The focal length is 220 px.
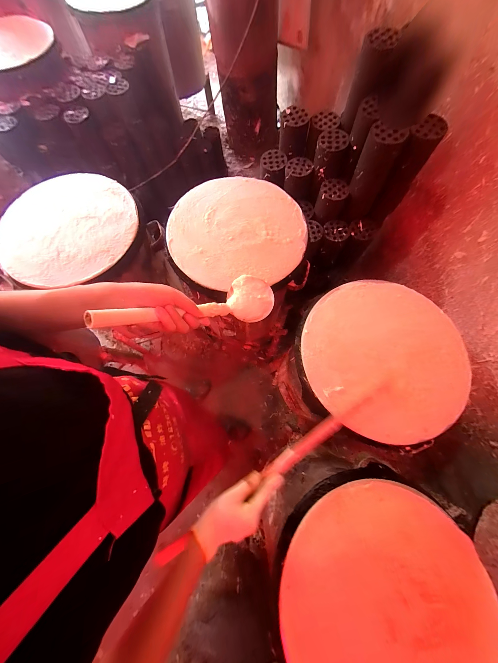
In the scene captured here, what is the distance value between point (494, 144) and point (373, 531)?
1.076 m

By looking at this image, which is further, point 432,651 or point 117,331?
point 117,331

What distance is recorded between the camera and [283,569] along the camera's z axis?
384 millimetres

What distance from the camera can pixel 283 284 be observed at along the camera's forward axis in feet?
1.945

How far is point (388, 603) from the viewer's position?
376 mm

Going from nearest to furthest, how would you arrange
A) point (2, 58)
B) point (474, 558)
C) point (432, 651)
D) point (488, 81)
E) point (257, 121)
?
point (432, 651) → point (474, 558) → point (488, 81) → point (2, 58) → point (257, 121)

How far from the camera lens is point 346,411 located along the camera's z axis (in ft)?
1.529

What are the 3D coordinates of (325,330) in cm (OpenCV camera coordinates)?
(18.1, -0.3, 53.0)

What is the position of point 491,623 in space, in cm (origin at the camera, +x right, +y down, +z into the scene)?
(40.9, 49.4, 37.7)

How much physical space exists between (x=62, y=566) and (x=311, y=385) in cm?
43.2

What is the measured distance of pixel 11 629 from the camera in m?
0.127

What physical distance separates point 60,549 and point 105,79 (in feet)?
4.877

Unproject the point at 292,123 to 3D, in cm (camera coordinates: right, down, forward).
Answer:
(15.1, -71.8, 77.1)

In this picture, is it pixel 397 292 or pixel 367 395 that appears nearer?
pixel 367 395

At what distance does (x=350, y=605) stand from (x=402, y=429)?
312 mm

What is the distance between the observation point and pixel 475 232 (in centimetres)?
75.4

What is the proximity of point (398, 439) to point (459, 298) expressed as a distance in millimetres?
732

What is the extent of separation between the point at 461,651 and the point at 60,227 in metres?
1.211

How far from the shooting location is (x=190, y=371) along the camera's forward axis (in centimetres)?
129.9

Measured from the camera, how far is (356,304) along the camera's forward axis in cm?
54.8

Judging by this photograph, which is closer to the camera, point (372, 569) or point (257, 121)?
point (372, 569)

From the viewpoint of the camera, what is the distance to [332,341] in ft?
1.701

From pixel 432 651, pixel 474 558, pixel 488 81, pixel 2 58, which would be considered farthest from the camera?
pixel 2 58
